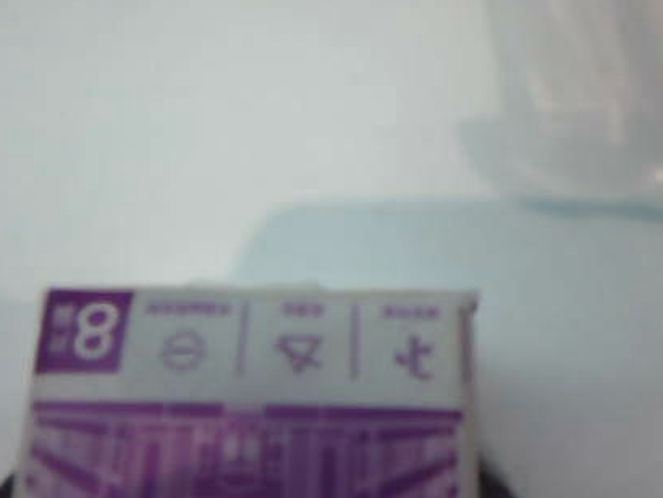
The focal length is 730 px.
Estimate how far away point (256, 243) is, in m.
0.122
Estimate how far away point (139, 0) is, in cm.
13.9
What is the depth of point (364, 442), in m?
0.082
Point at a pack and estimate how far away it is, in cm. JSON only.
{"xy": [249, 414], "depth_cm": 8.3}
